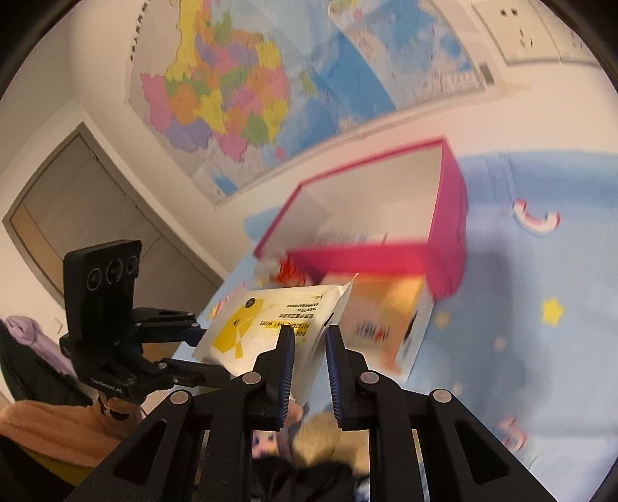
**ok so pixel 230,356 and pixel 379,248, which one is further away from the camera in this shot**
pixel 379,248

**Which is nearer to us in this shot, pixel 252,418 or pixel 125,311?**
pixel 252,418

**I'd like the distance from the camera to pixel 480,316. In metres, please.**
0.176 m

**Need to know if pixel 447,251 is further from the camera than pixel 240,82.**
nope

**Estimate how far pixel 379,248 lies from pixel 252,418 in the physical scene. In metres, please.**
0.170 m

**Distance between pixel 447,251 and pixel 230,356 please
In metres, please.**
0.191 m

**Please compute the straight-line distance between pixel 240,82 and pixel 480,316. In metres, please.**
0.521 m

